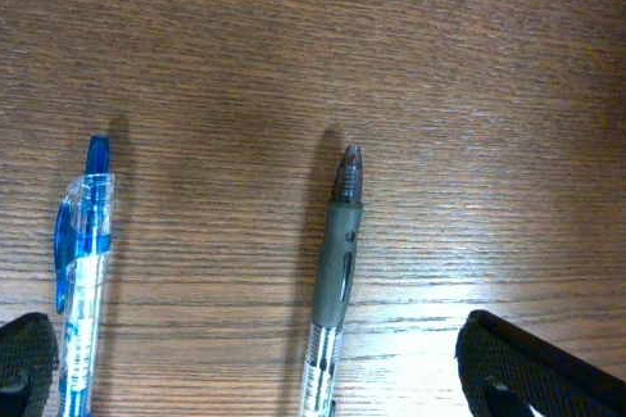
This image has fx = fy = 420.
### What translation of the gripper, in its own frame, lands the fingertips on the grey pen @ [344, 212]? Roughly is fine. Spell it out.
Right: twenty-five millimetres, then up: ten millimetres, then forward: thirty-eight millimetres

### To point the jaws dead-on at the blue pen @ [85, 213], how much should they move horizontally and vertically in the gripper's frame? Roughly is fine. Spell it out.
Left: forty-nine millimetres, then up: fourteen millimetres

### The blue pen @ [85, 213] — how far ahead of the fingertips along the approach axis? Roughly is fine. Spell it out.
Thirty-one millimetres

